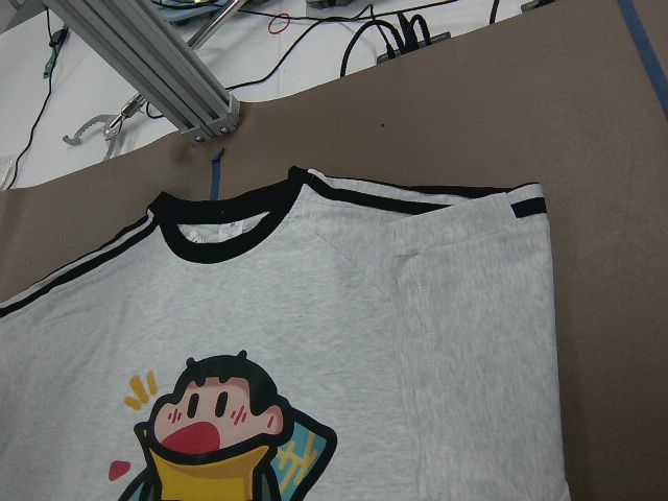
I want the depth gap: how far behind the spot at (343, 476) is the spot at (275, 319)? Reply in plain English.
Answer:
Compared with the spot at (343, 476), the spot at (275, 319) is farther from the lens by 77 millimetres.
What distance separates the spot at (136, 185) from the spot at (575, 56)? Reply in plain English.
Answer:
The real-world distance between the spot at (136, 185) and the spot at (575, 56) is approximately 469 millimetres.
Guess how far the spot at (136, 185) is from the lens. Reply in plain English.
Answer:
In camera coordinates, the spot at (136, 185) has a depth of 563 millimetres.
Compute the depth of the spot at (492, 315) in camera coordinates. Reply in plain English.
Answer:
Along the camera's viewing axis, the spot at (492, 315) is 337 millimetres out.
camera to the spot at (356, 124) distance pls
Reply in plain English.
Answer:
The spot at (356, 124) appears at a camera distance of 466 millimetres.
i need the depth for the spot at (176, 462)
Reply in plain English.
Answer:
Along the camera's viewing axis, the spot at (176, 462) is 386 millimetres out.
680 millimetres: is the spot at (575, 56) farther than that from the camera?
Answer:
No.
